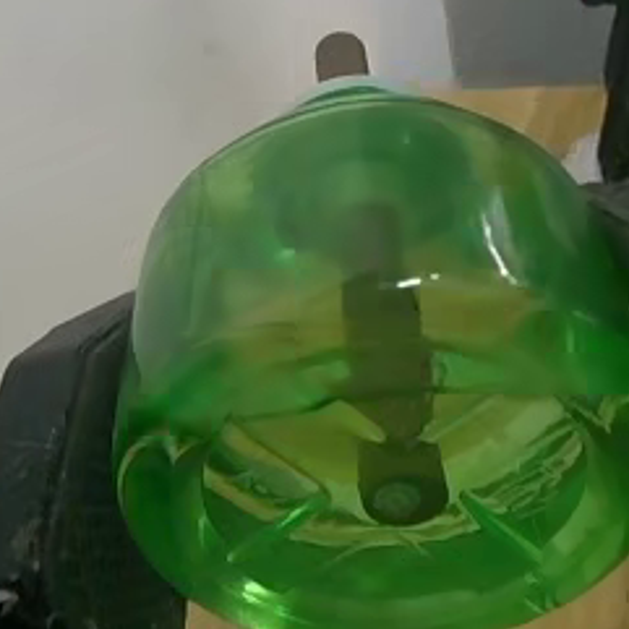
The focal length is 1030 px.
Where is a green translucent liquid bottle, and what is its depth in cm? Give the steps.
Position in the image: (395, 437)
Edges: (118, 464), (623, 287)
Apparent size = √((623 − 118)² + (464 − 287)²) = 535 px
Real size ≈ 4.2 cm
Distance from the camera = focal length × real size / apparent size = 1030 × 4.2 / 535 = 8.1 cm
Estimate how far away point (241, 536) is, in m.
0.08
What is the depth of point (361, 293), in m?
0.07
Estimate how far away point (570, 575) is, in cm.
8.7
